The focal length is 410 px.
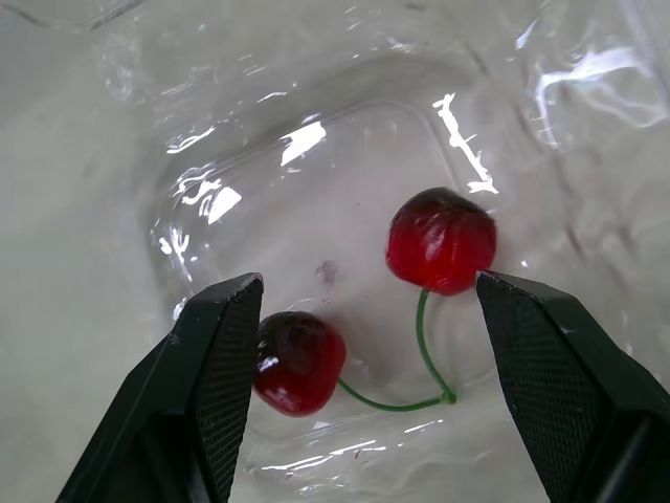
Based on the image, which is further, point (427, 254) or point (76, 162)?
point (76, 162)

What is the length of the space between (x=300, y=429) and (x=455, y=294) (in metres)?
0.077

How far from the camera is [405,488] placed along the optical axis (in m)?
0.144

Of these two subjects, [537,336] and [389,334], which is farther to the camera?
[389,334]

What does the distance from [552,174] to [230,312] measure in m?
0.114

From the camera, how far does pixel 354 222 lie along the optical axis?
150mm

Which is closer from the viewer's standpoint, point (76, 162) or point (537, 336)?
point (537, 336)

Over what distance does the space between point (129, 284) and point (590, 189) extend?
0.570 ft

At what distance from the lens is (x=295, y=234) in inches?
6.09

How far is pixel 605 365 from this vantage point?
6.2 cm

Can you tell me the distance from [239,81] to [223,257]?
0.222ft

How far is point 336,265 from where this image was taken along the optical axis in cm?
15.2

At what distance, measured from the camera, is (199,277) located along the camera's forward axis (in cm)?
16.2

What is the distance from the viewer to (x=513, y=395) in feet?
0.273

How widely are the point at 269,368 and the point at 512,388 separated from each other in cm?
6.8

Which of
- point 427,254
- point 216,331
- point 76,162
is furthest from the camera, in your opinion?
point 76,162

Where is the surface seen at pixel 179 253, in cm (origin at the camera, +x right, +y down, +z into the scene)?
(-6.2, 0.0, 16.3)

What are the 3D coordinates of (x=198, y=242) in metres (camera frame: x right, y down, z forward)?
(-0.055, -0.004, 0.162)

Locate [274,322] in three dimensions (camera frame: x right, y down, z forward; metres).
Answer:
(-0.019, 0.022, 0.130)

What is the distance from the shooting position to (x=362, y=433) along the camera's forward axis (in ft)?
0.493

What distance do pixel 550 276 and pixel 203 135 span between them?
135mm

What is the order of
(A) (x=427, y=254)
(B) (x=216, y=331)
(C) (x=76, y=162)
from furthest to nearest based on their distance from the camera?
1. (C) (x=76, y=162)
2. (A) (x=427, y=254)
3. (B) (x=216, y=331)

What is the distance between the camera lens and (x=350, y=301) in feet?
0.494
